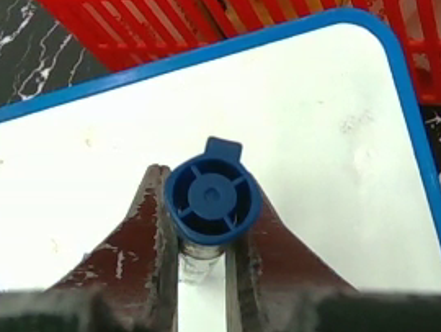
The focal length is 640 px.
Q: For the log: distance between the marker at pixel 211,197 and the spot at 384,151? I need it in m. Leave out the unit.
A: 0.139
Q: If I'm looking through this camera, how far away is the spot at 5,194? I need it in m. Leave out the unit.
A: 0.251
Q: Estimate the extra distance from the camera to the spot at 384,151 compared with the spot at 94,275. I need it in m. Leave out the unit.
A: 0.139
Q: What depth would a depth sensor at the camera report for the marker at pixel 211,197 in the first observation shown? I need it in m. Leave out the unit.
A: 0.103
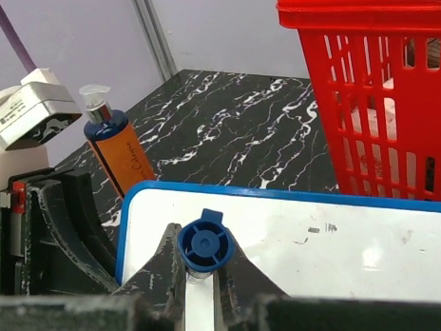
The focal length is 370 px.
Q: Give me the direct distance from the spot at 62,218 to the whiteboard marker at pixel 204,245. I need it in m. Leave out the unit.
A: 0.171
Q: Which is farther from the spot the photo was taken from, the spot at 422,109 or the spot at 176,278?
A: spot at 422,109
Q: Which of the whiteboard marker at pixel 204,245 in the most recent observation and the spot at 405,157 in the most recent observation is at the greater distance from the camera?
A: spot at 405,157 in the most recent observation
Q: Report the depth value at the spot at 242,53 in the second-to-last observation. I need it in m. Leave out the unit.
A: 0.231
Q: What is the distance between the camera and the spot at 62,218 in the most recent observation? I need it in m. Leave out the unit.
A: 0.233
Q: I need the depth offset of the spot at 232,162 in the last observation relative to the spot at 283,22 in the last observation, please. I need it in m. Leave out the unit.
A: 0.250
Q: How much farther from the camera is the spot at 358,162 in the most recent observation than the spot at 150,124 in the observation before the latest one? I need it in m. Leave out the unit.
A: 0.113
